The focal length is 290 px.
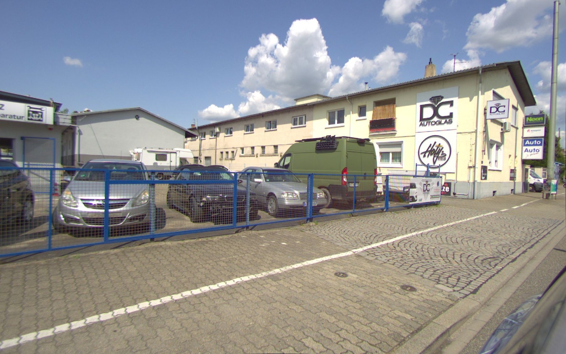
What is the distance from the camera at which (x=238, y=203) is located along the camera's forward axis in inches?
279

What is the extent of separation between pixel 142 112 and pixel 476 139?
3055cm

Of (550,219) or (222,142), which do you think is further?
(222,142)

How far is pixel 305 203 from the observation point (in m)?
8.05

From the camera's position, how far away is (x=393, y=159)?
69.3ft

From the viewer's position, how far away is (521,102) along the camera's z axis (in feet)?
72.9

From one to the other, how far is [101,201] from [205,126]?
4001 cm

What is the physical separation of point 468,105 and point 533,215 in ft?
28.2

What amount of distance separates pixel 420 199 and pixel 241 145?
26.2m

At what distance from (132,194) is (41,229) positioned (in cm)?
205

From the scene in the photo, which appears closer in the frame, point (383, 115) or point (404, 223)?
point (404, 223)

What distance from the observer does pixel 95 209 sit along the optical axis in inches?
205

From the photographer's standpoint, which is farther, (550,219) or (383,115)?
(383,115)

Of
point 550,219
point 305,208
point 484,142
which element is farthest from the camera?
point 484,142

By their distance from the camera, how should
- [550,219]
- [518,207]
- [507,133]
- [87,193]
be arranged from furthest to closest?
[507,133] > [518,207] > [550,219] > [87,193]

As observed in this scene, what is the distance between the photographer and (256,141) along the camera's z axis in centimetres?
3326

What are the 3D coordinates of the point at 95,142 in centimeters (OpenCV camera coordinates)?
(-1829, -293, 2909)

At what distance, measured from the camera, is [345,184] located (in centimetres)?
1006

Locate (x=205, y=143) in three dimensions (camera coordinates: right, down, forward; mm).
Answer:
(-10883, -4194, 42974)

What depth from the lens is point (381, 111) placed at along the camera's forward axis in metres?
21.2

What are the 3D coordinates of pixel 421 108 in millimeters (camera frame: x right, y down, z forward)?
(9363, -4139, 19249)

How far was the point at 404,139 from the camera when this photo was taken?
20157 millimetres

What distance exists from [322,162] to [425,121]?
1168cm
